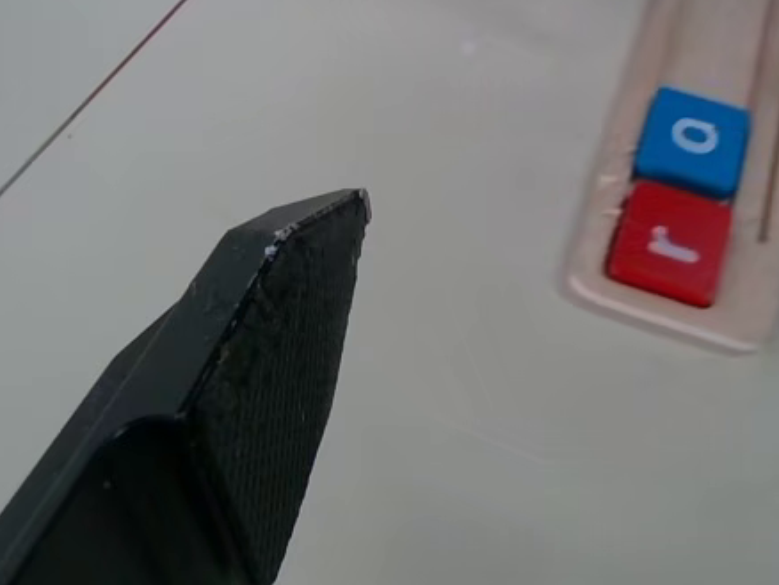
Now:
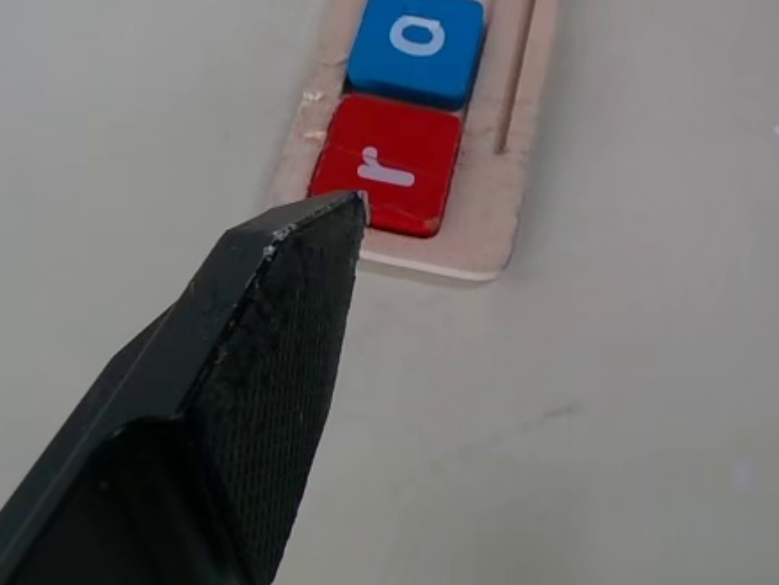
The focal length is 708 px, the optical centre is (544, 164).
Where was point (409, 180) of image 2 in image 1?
[692, 257]
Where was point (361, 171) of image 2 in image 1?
[652, 246]
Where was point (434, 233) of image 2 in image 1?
[710, 305]
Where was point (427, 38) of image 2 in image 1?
[703, 138]
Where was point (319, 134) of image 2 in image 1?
[614, 211]
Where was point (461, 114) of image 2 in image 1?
[730, 205]
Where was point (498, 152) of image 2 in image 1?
[761, 240]
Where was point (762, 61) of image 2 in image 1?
out of view
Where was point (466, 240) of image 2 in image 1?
[736, 314]
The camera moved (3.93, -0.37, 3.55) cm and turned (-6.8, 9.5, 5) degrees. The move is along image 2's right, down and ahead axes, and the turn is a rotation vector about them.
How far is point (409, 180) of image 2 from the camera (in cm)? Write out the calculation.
Same point in image 1: (692, 257)
Lens distortion: small
Without the rotation = (692, 257) rotated by (6.8, -9.5, -5) degrees = (576, 164)
Shift in x = 576 - 409 = 167 px
Pixels from centre = 576 - 544 = 32 px
Depth = (focal length × move right - pixels from centre × move ahead) / shift = (708 × 3.93 - 32 × 3.55) / 167 = (2782.44 - 113.6) / 167 = 2668.84 / 167 = 16.0 cm
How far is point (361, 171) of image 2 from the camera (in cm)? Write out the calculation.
Same point in image 1: (652, 246)
Lens distortion: small
Without the rotation = (652, 246) rotated by (6.8, -9.5, -5) degrees = (536, 157)
Shift in x = 536 - 361 = 175 px
Pixels from centre = 536 - 544 = -8 px
Depth = (focal length × move right - pixels from centre × move ahead) / shift = (708 × 3.93 - (-8) × 3.55) / 175 = (2782.44 - (-28.4)) / 175 = 2810.84 / 175 = 16.1 cm
